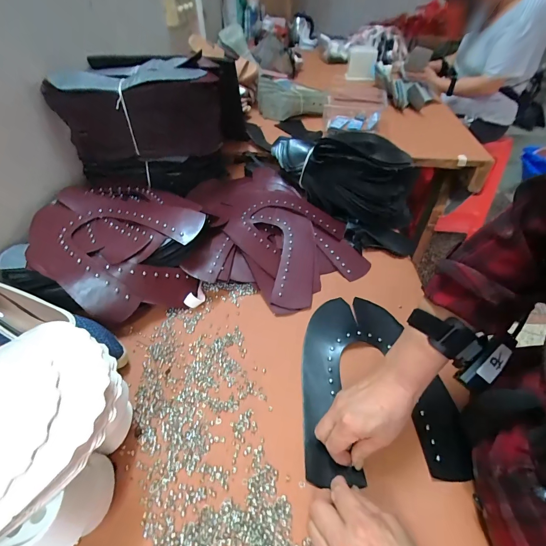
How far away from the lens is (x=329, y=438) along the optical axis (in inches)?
13.72

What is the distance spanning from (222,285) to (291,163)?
30.1 centimetres

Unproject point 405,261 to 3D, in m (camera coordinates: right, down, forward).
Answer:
(0.249, -0.021, 0.590)

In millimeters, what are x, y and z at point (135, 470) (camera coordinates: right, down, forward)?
(-156, 222, 355)

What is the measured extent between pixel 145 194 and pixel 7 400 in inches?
16.83

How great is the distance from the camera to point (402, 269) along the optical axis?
1.882 ft

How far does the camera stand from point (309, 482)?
0.350m

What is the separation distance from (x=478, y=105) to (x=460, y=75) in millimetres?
136

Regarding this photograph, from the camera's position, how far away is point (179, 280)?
51.2 cm

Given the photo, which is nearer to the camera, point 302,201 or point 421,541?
point 421,541

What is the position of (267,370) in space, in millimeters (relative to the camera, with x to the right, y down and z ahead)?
(-7, 137, 444)

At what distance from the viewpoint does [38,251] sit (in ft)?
1.550

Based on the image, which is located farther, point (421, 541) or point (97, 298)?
point (97, 298)

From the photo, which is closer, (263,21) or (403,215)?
(403,215)

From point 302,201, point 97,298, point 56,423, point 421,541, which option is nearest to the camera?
point 56,423

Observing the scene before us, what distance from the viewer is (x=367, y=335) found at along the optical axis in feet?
1.579

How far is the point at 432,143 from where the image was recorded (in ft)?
3.953

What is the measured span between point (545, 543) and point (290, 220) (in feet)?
1.704

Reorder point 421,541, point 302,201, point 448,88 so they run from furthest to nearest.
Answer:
point 448,88 → point 302,201 → point 421,541

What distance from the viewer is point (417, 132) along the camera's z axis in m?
1.120

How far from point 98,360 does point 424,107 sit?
3.884ft

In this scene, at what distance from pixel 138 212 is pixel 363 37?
139.8 centimetres

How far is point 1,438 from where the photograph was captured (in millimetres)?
253
